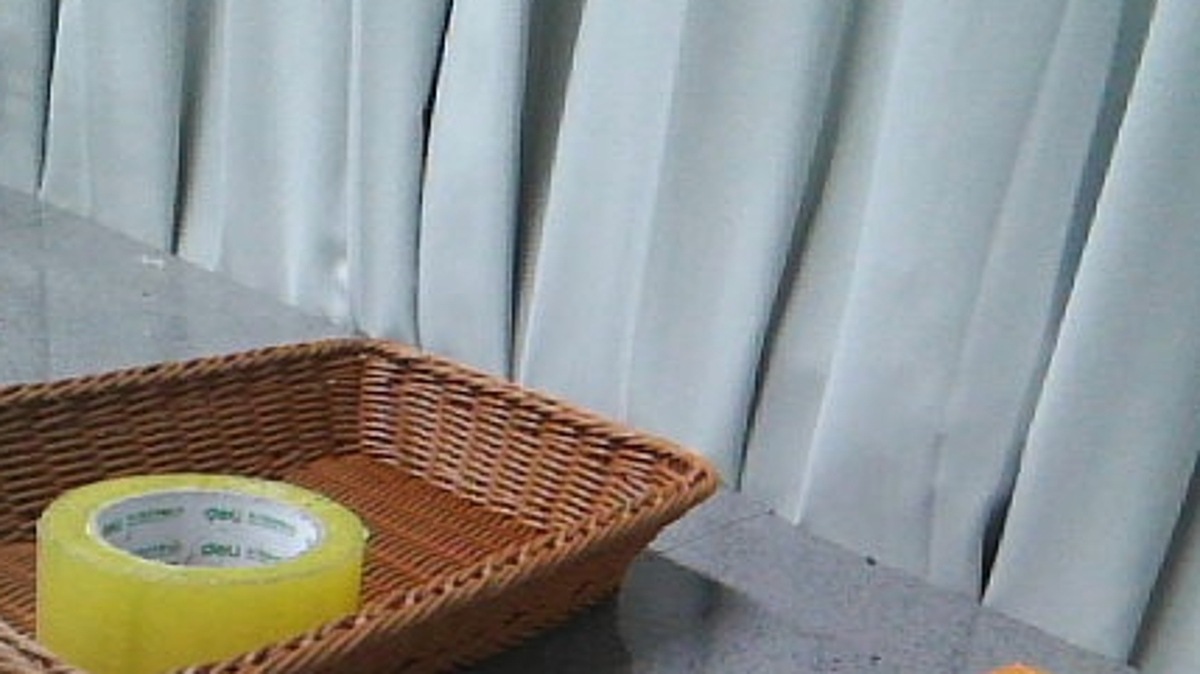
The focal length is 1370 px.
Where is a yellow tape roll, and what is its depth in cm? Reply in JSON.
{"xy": [166, 571], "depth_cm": 44.3}
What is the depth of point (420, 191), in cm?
88.8
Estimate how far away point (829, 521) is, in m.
0.75
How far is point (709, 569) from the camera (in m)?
0.69
